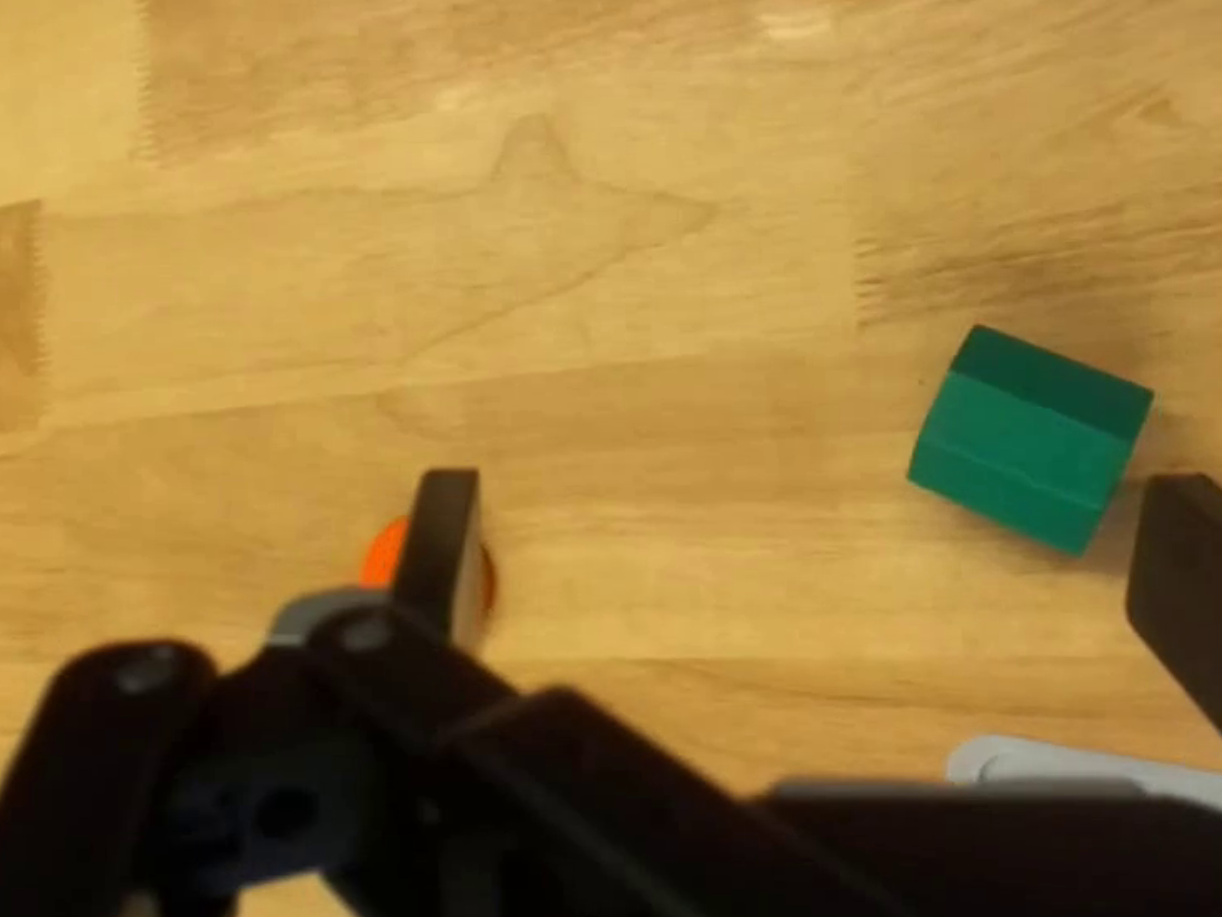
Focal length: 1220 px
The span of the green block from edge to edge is 4 centimetres.
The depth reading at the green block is 24 centimetres.
